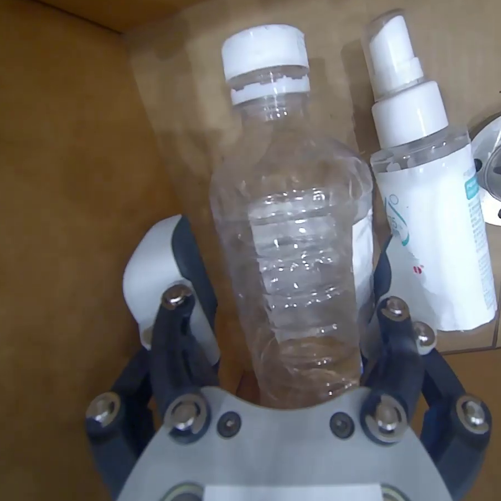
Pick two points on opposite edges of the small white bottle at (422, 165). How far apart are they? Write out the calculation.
Real size ≈ 14.1 cm
Edge pixels: (393, 10), (454, 331)
Apparent size = √((454 - 393)² + (331 - 10)²) = 327 px
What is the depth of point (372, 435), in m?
0.053
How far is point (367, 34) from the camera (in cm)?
10.8
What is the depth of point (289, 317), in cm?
9.1
